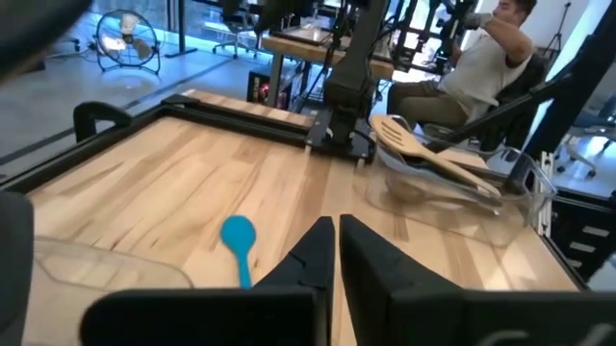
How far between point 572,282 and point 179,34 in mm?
4944

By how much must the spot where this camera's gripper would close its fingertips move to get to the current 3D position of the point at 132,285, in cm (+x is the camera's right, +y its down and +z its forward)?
(-18.4, 8.9, 19.3)

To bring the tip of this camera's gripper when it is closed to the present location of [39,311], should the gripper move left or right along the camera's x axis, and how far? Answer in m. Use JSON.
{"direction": "left", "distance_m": 0.243}

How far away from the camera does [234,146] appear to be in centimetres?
59.0

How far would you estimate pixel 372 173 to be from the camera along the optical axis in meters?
0.58

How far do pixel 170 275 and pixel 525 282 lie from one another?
1.455ft

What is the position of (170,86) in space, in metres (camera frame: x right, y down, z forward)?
(-1.452, -0.941, 3.235)

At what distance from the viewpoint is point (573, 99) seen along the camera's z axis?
51.3 cm

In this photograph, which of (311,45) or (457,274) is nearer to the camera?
(457,274)

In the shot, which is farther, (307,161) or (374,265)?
(307,161)

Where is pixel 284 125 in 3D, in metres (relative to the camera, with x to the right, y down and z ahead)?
(-0.056, -0.110, 0.678)

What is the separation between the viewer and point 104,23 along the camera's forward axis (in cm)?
329.1

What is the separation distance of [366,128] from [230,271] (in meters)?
0.45

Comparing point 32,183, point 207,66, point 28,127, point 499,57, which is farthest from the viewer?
point 207,66

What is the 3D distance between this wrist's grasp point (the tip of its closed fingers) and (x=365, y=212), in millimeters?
383

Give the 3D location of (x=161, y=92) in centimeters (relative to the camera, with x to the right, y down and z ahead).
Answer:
(-145.1, -81.3, 302.1)

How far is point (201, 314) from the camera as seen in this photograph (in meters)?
0.04

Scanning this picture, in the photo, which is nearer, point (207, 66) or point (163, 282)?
point (163, 282)

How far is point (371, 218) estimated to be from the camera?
18.54 inches

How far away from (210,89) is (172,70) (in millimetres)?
704

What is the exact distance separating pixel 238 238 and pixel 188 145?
0.26 m

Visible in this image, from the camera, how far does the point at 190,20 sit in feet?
14.26

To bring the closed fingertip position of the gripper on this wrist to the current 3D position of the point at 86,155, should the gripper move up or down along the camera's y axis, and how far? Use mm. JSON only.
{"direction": "up", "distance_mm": 51}

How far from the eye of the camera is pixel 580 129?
3.27 meters

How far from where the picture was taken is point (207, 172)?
19.66 inches

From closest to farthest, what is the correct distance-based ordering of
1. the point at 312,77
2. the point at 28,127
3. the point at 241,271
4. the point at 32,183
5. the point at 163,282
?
the point at 163,282
the point at 241,271
the point at 32,183
the point at 28,127
the point at 312,77

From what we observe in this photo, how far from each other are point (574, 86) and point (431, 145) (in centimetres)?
23.7
